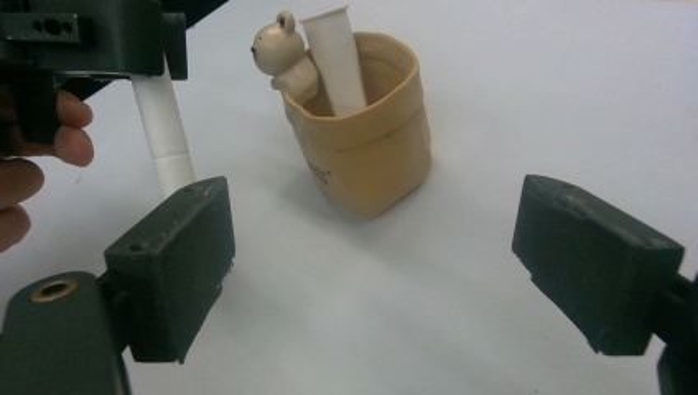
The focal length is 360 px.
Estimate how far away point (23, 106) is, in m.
0.149
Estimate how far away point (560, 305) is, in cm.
8.4
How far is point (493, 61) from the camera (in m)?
0.275
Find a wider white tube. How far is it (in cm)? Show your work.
Position in the image: (153, 89)
Edge pixels: (147, 133), (182, 124)
Size in pixels = sqrt((182 - 147)^2 + (133 - 124)^2) = 36 px
True size: about 1.2 cm
Distance from the camera = focal length * true size / size in pixels = 360 * 1.2 / 36 = 12.0 cm
